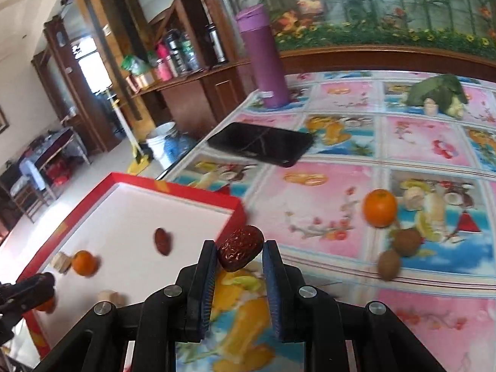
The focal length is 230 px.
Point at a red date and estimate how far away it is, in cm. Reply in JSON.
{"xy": [240, 247], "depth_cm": 11.8}
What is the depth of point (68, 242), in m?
0.287
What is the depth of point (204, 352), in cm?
14.6
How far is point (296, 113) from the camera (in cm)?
41.9
